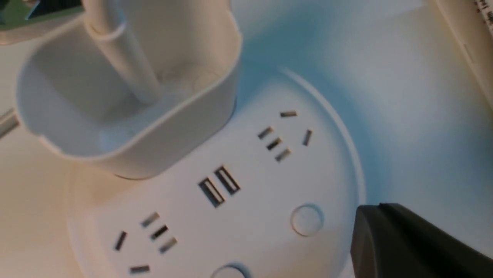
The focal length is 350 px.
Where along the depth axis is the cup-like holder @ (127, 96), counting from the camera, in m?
0.146 m.

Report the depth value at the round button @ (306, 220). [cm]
13.9 cm.

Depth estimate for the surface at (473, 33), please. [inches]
7.5 in.

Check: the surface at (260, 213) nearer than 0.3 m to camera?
Yes.

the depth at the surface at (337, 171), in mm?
144 mm.

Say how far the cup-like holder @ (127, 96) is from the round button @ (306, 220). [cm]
9.0 cm.

